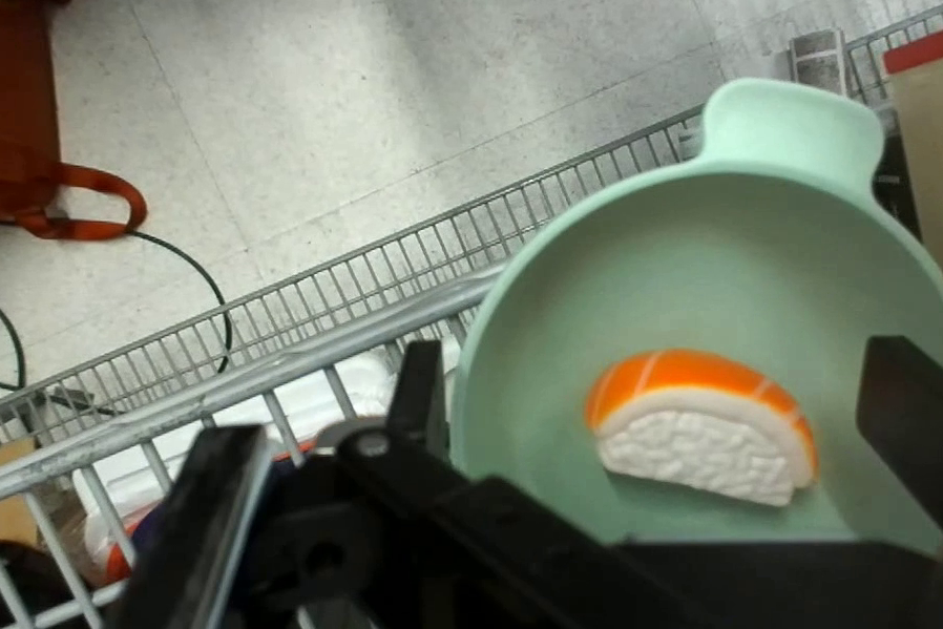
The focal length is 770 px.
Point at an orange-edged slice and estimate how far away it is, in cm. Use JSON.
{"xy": [698, 425], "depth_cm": 19.1}
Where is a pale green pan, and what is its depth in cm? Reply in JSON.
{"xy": [735, 255], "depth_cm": 18.4}
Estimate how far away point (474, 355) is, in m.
0.17
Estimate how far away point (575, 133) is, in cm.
91.1
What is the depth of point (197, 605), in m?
0.09
